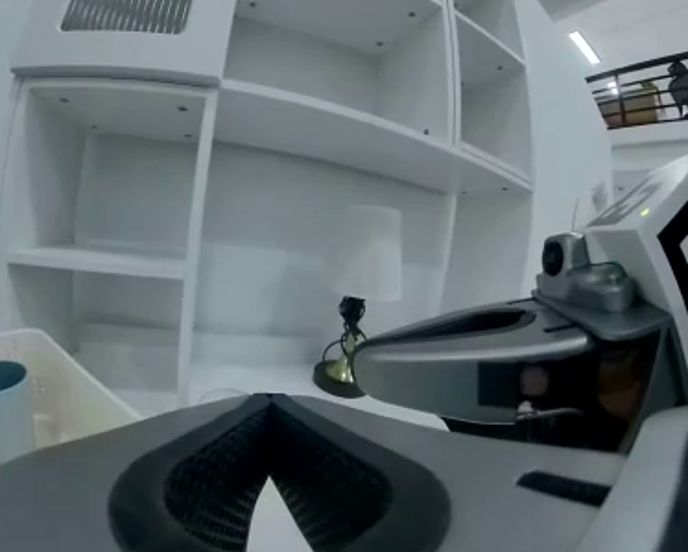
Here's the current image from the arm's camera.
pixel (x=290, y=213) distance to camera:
0.614m
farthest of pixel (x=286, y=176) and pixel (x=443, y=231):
Pixel (x=443, y=231)
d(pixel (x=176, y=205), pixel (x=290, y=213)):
0.253m
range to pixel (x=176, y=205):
0.480m
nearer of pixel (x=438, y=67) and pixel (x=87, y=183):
Pixel (x=87, y=183)
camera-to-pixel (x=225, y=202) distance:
0.543m
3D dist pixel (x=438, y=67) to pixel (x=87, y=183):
0.736m
